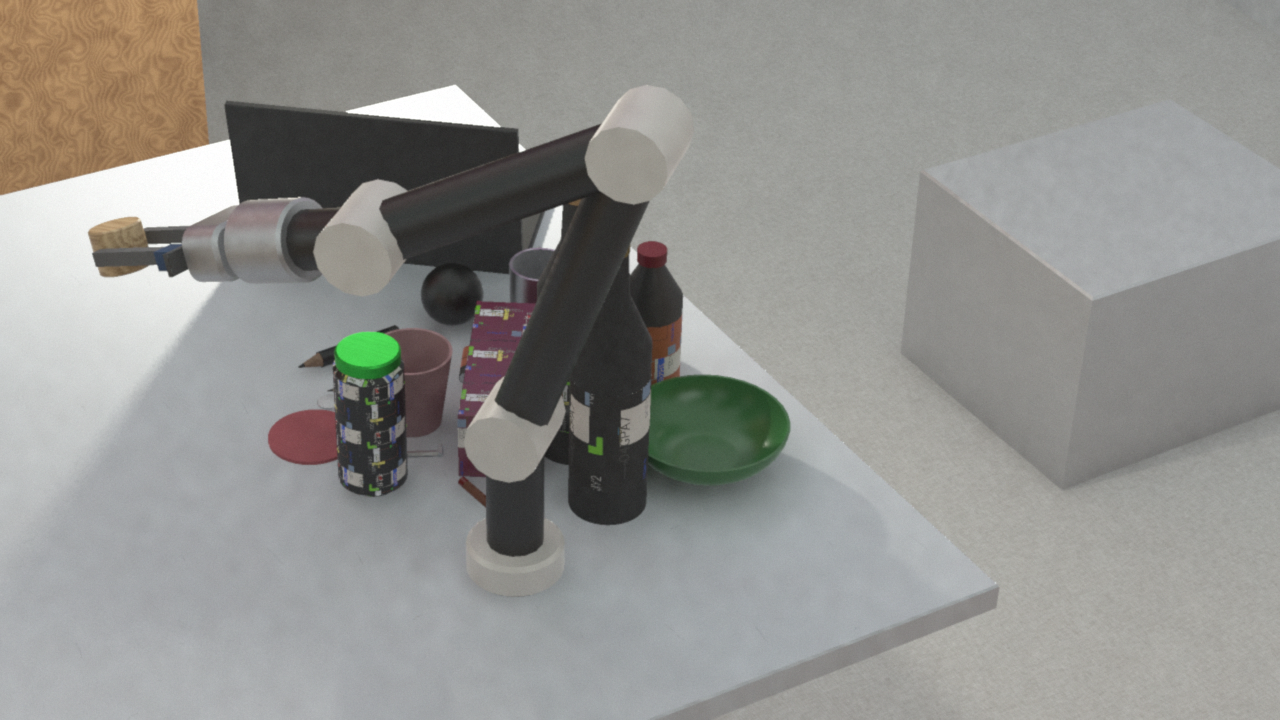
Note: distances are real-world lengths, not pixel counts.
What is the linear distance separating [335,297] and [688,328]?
1.264ft

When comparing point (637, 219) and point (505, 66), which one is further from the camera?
point (505, 66)

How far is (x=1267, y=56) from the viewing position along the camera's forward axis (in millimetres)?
5109

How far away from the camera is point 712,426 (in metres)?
2.409

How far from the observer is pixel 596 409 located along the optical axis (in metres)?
2.207

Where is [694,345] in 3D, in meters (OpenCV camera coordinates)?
(0.058, -0.015, 2.538)

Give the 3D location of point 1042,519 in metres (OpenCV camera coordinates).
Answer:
(0.633, 0.251, 3.761)

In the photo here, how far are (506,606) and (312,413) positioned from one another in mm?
355

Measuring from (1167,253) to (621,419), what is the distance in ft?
5.727

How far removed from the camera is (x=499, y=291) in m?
2.615

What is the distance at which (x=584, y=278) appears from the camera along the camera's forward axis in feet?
6.530

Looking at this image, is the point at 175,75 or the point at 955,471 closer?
the point at 175,75

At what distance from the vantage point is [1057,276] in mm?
3676

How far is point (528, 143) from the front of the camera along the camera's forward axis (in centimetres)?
470.7

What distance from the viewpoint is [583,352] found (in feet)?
7.163

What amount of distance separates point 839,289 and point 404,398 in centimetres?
211.7

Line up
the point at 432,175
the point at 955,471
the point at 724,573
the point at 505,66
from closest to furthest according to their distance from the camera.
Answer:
the point at 724,573 < the point at 432,175 < the point at 955,471 < the point at 505,66
